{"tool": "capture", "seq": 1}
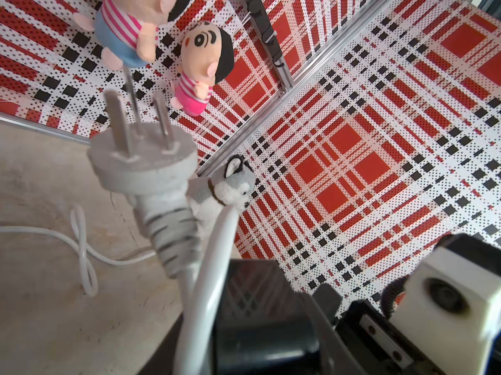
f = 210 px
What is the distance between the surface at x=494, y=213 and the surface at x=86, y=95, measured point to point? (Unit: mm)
976mm
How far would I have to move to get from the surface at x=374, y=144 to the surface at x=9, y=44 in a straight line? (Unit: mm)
820mm
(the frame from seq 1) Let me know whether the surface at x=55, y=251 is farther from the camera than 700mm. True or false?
False
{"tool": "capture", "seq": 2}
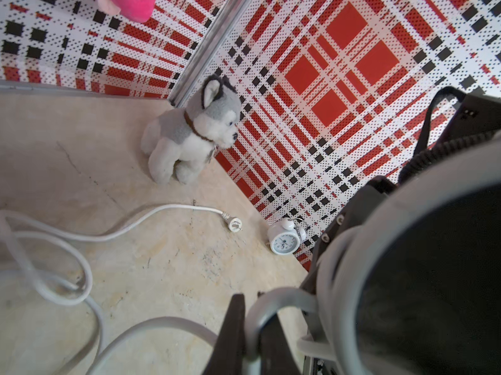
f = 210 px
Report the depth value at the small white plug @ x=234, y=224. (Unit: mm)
531mm
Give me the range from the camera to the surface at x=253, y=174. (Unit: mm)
720mm
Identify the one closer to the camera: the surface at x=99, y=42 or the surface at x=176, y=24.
The surface at x=99, y=42
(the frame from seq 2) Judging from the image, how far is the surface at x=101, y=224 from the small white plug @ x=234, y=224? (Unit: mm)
284mm
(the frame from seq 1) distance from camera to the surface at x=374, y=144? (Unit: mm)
637mm
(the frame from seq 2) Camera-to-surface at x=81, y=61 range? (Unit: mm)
439mm
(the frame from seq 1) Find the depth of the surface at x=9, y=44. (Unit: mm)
328mm
